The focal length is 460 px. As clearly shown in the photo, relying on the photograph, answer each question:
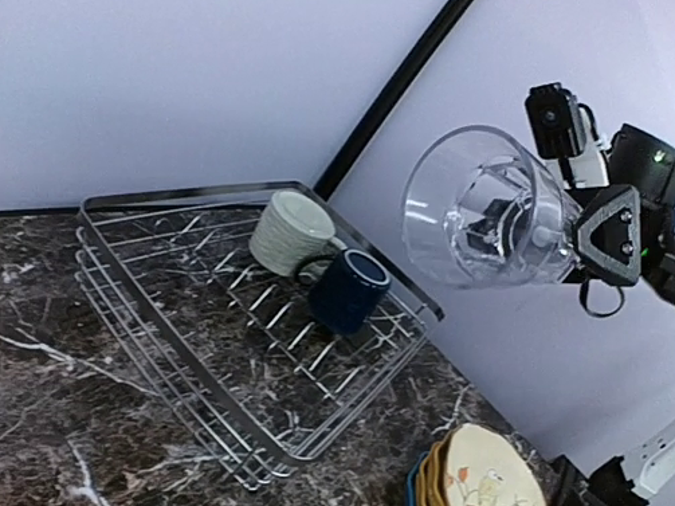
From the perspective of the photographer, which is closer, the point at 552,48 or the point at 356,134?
the point at 552,48

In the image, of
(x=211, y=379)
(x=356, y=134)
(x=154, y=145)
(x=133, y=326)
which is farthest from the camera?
(x=356, y=134)

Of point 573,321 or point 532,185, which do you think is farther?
point 573,321

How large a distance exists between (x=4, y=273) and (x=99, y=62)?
25.2 cm

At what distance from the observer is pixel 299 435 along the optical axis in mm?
466

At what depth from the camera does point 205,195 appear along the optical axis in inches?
21.33

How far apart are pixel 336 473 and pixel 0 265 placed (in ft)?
1.374

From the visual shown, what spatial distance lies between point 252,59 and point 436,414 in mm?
574

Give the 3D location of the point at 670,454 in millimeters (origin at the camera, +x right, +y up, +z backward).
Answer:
(421, -250, -436)

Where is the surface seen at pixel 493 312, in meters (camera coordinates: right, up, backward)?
(0.290, -0.108, -0.820)

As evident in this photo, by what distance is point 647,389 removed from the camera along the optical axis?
0.659 meters

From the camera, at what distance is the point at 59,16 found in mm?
374

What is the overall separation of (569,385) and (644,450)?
26.5 centimetres

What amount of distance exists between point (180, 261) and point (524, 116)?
2.057 ft

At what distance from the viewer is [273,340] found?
1.857ft

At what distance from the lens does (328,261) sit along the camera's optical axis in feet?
2.120

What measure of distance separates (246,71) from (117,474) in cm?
53.3

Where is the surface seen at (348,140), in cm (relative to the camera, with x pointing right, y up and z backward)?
(2.1, 23.3, -93.5)

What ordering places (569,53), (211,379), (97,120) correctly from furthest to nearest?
(569,53) > (97,120) > (211,379)

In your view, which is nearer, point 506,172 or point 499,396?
point 506,172

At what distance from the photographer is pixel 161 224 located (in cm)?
61.6

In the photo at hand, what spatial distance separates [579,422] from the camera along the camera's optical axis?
732 mm

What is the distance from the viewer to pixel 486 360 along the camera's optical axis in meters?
0.831
